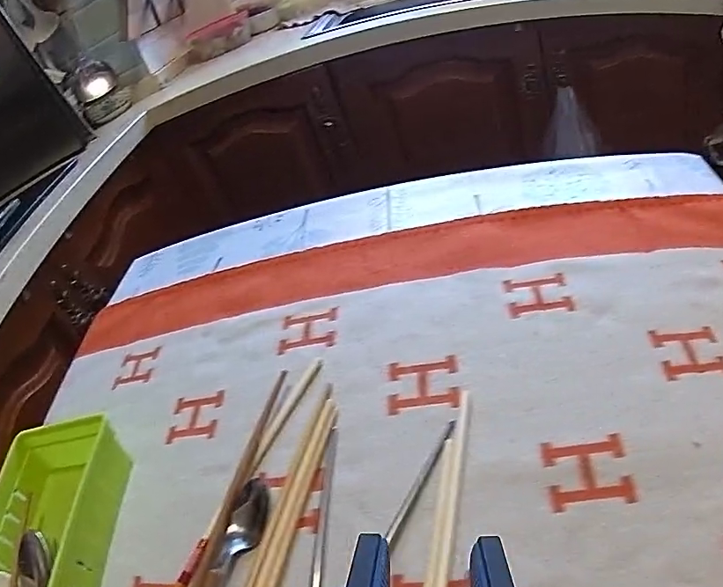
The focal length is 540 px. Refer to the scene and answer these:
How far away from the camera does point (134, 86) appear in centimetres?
109.6

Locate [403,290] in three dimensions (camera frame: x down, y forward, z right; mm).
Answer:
(-2, 426, 33)

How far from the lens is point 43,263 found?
66.0 centimetres

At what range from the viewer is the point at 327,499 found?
297 millimetres

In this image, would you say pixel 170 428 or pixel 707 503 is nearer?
pixel 707 503

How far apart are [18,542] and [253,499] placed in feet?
0.763

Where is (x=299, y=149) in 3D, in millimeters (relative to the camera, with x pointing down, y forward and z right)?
(-280, 1012, -121)

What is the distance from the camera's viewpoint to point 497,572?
0.090 metres

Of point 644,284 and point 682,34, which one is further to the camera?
point 682,34

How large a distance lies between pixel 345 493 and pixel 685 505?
0.631ft

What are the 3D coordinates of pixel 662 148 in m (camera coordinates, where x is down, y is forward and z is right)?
(-0.320, 0.928, 0.572)

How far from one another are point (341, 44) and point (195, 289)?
22.23 inches

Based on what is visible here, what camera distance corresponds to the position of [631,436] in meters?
0.268

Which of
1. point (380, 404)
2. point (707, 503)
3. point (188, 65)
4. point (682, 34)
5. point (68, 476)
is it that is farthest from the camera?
point (188, 65)

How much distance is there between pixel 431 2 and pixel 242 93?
15.95 inches

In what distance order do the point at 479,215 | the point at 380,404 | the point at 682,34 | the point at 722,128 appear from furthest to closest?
the point at 722,128 > the point at 682,34 > the point at 479,215 > the point at 380,404

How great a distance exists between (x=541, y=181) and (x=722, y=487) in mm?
355

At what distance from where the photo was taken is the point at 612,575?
0.212 meters

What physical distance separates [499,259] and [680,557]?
0.880 feet

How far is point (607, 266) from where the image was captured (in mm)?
381

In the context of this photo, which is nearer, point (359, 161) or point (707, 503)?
point (707, 503)

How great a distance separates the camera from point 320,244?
1.738 ft

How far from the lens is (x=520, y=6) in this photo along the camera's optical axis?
0.808 meters
